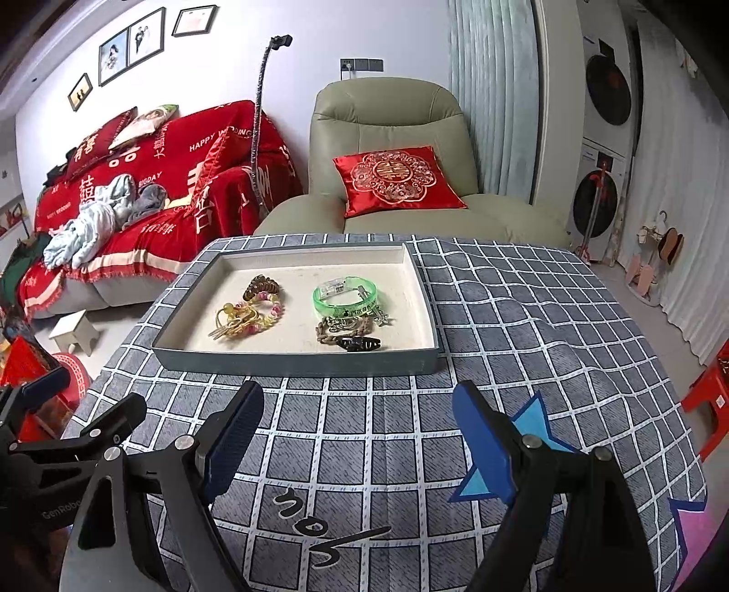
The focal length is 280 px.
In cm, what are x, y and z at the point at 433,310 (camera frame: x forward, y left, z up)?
(32.5, -9.2, 0.0)

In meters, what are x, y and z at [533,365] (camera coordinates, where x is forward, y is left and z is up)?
(0.250, -0.186, -0.057)

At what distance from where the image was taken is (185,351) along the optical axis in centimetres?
23.4

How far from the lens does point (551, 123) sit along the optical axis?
2.513ft

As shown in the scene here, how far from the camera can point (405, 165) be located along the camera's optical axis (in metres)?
0.93

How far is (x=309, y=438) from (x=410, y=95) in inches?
54.96

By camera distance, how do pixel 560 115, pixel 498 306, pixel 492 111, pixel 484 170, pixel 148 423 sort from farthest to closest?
pixel 484 170 > pixel 492 111 > pixel 560 115 > pixel 498 306 > pixel 148 423

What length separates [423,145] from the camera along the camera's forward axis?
3.500 feet

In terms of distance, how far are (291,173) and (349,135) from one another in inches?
18.03

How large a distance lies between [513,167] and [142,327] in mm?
1320

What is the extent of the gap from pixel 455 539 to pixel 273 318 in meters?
0.28

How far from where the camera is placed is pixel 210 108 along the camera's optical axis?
1.14m

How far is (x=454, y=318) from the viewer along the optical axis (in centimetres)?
31.2

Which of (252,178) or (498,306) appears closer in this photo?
(498,306)

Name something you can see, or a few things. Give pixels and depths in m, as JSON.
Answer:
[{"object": "tray", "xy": [292, 360], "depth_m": 0.236}]

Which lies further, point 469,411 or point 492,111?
point 492,111

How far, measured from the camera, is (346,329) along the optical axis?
0.973 ft

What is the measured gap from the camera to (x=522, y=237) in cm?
70.2
